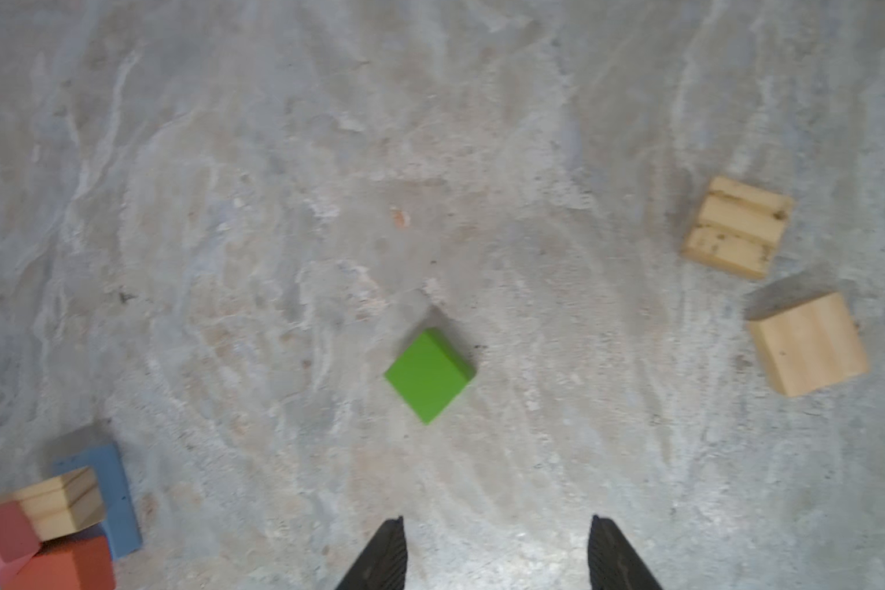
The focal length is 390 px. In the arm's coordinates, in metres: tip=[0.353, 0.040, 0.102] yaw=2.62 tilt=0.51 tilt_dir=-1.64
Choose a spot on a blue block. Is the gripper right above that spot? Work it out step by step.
Blue block: pixel (100, 457)
Spot straight below the gripper: (536, 430)
Offset right in the picture ≈ -0.251 m
Offset up in the picture ≈ -0.024 m
Picture right, in the arm's axes = (cos(yaw), sin(yaw)) = (cos(2.62), sin(2.62)) = (-0.867, 0.498)
Picture up, in the arm's axes = (-sin(yaw), cos(yaw)) = (-0.498, -0.867)
Move = offset right × picture right + offset up × picture up = -0.251 × (-0.867, 0.498) + (-0.024) × (-0.498, -0.867) = (0.230, -0.104) m
Target = tip + move = (0.353, 0.040) + (0.230, -0.104) = (0.583, -0.064) m
Distance to move = √(0.230² + (-0.104)²) = 0.252 m
Lined up (within 0.02 m)? 0.252 ≥ 0.02, so no
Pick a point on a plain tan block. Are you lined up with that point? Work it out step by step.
Plain tan block: pixel (810, 344)
Spot straight below the gripper: (536, 430)
Offset right in the picture ≈ 0.106 m
Offset up in the picture ≈ 0.040 m
Picture right, in the arm's axes = (cos(yaw), sin(yaw)) = (cos(2.62), sin(2.62)) = (-0.867, 0.498)
Picture up, in the arm's axes = (-sin(yaw), cos(yaw)) = (-0.498, -0.867)
Move = offset right × picture right + offset up × picture up = 0.106 × (-0.867, 0.498) + 0.040 × (-0.498, -0.867) = (-0.112, 0.018) m
Target = tip + move = (0.353, 0.040) + (-0.112, 0.018) = (0.241, 0.058) m
Distance to move = √((-0.112)² + 0.018²) = 0.113 m
Lined up (within 0.02 m)? 0.113 ≥ 0.02, so no
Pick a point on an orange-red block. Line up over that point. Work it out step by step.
Orange-red block: pixel (65, 578)
Spot straight below the gripper: (536, 430)
Offset right in the picture ≈ -0.249 m
Offset up in the picture ≈ -0.079 m
Picture right, in the arm's axes = (cos(yaw), sin(yaw)) = (cos(2.62), sin(2.62)) = (-0.867, 0.498)
Picture up, in the arm's axes = (-sin(yaw), cos(yaw)) = (-0.498, -0.867)
Move = offset right × picture right + offset up × picture up = -0.249 × (-0.867, 0.498) + (-0.079) × (-0.498, -0.867) = (0.255, -0.056) m
Target = tip + move = (0.353, 0.040) + (0.255, -0.056) = (0.608, -0.016) m
Distance to move = √(0.255² + (-0.056)²) = 0.261 m
Lined up before moving (within 0.02 m)? 0.261 ≥ 0.02, so no
